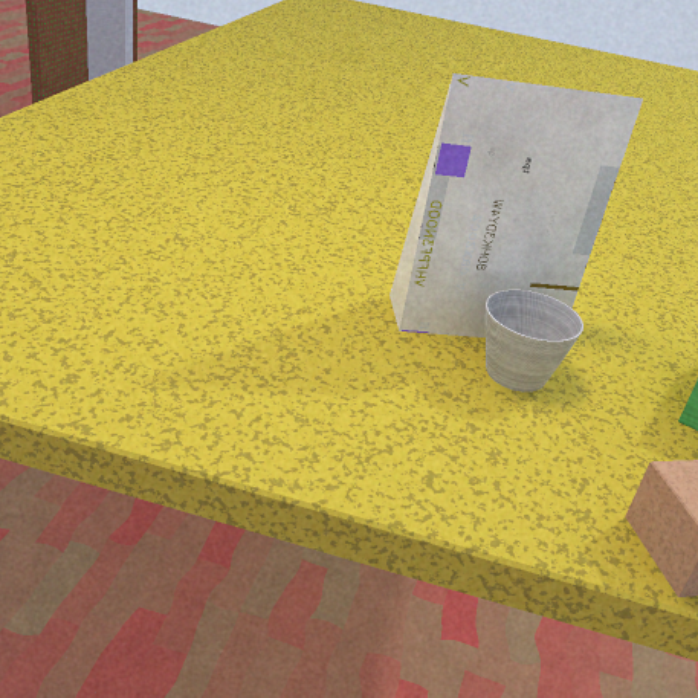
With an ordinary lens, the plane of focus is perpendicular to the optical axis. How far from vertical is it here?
33°.
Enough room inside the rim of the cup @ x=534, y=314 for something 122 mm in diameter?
No.
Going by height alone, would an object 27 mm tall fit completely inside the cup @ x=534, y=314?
Yes.
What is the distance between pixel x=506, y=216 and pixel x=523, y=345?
85 mm.
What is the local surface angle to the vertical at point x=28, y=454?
0°.
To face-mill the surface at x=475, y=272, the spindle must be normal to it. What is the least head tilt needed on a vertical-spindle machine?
90°.
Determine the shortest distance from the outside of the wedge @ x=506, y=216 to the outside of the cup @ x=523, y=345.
11 mm.
